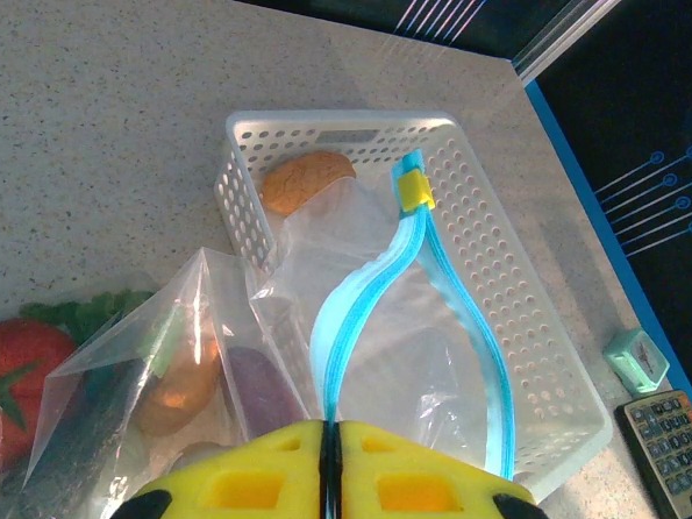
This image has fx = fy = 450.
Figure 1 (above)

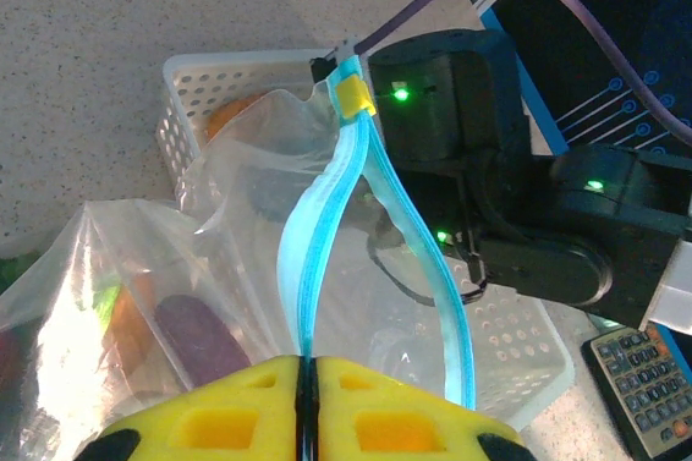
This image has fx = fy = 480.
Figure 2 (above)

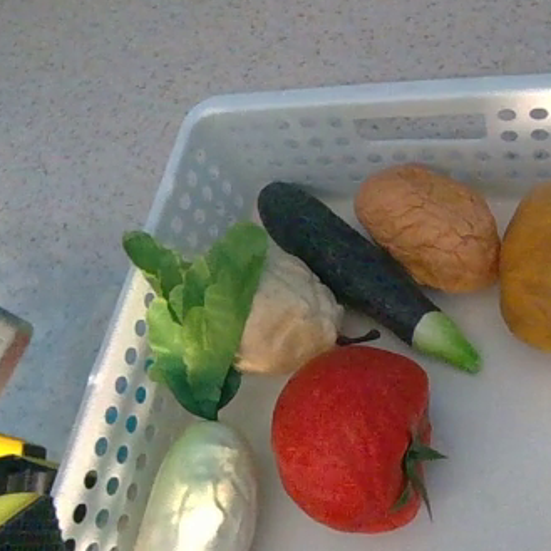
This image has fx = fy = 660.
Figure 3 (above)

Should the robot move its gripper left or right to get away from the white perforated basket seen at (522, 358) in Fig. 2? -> left
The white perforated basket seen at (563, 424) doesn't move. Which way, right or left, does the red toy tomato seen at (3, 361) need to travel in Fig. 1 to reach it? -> right
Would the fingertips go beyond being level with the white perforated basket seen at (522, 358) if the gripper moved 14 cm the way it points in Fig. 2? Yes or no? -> no
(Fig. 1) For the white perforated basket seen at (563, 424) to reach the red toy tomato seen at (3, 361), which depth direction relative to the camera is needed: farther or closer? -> closer
